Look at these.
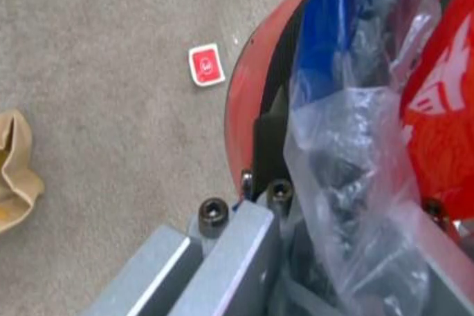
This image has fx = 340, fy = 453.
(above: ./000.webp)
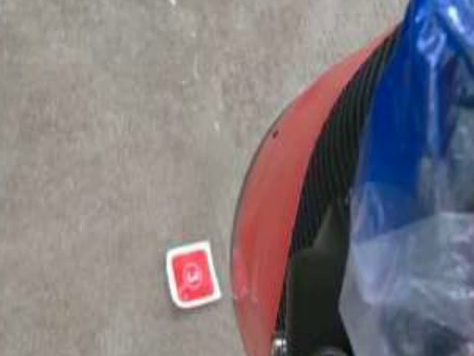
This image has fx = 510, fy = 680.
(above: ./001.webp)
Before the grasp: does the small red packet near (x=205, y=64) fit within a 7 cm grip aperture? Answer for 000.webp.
yes
